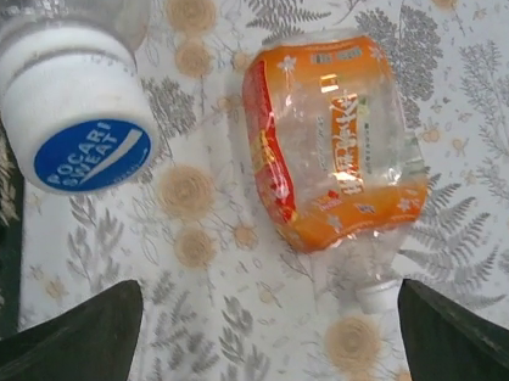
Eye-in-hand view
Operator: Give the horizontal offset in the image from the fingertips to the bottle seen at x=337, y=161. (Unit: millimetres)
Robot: right by 46 mm
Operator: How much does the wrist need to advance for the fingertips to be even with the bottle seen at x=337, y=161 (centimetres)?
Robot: around 17.6 cm
